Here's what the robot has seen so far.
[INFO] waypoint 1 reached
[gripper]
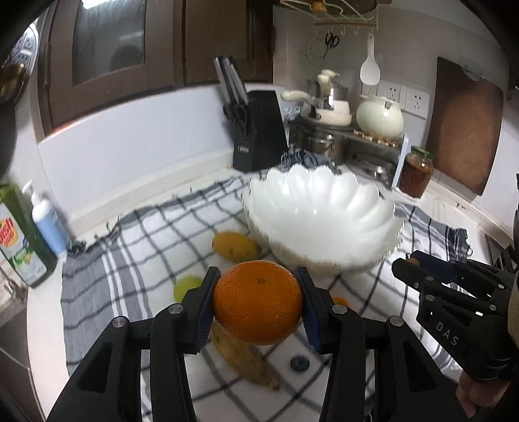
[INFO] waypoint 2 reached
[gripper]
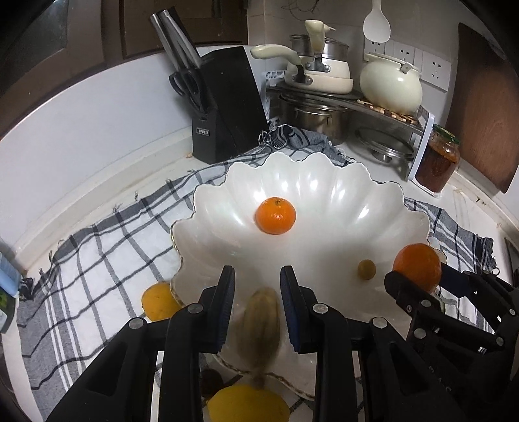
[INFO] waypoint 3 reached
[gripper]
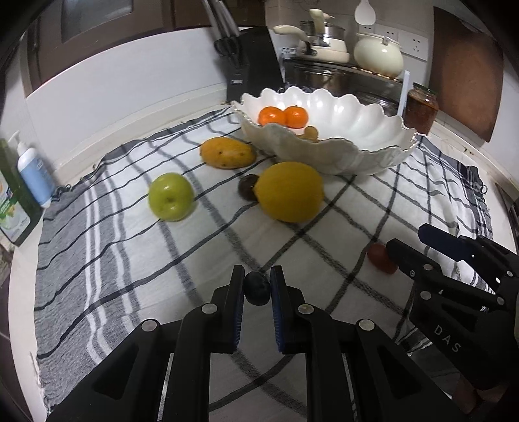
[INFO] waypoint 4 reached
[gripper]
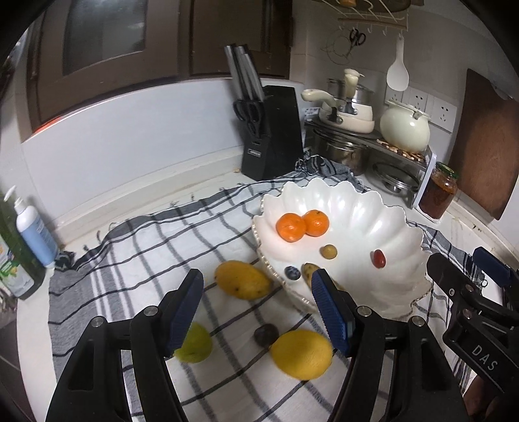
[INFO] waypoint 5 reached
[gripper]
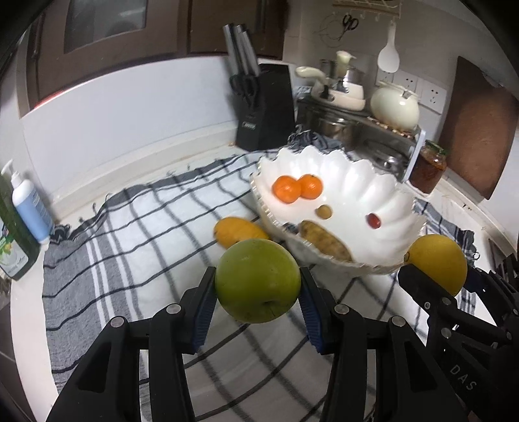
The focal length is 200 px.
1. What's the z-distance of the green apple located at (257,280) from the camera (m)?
That's 0.091 meters.
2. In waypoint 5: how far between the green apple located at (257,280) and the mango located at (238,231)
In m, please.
Roughly 0.159 meters in a straight line.
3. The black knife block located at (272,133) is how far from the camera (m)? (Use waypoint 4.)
I'd say 0.409 meters.
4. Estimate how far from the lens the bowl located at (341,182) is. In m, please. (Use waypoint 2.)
That's 0.268 meters.
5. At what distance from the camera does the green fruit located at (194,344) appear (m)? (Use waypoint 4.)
It's 0.164 meters away.
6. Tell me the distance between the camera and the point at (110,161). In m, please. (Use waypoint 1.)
I'd say 0.358 meters.
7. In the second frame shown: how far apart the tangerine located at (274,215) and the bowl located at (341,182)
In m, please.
Roughly 0.118 meters in a straight line.
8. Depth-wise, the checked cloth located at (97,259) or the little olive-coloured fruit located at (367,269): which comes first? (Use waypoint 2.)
That's the little olive-coloured fruit.
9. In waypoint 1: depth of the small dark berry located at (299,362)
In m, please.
0.172 meters from the camera.
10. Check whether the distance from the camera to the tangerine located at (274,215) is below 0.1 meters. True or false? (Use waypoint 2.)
false
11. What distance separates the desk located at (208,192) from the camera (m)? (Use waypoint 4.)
Depth: 0.446 meters.
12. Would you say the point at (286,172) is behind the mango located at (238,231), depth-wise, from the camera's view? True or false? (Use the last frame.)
true
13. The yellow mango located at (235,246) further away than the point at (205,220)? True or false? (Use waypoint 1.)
false
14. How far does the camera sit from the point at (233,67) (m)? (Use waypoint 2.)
0.271 meters, roughly.
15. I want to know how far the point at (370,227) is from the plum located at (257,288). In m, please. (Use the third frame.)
Roughly 0.139 meters.
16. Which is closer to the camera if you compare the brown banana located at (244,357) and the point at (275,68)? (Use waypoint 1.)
That's the brown banana located at (244,357).
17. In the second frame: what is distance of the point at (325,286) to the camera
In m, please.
The depth is 0.200 meters.
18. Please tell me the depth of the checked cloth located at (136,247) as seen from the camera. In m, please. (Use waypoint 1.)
Estimated at 0.325 meters.
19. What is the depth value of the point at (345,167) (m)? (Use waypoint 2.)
About 0.263 meters from the camera.
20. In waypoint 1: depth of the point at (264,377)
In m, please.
0.158 meters.
